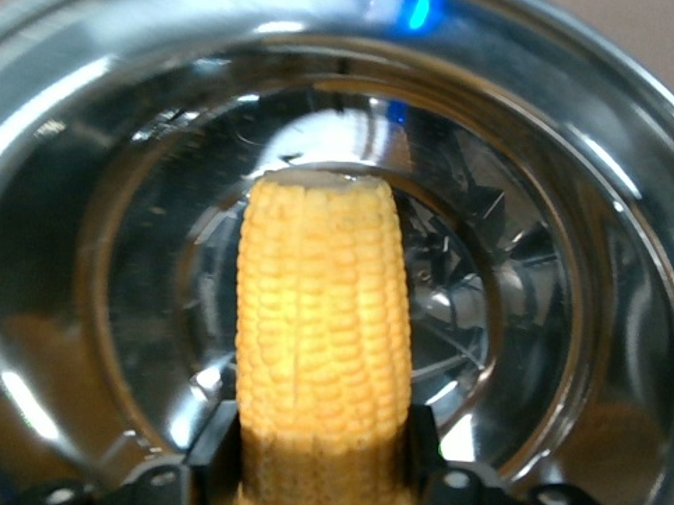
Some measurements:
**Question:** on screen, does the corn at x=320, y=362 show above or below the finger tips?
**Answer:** above

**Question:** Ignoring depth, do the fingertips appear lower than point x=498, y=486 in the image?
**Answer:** no

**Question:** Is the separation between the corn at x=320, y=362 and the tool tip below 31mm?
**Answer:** no

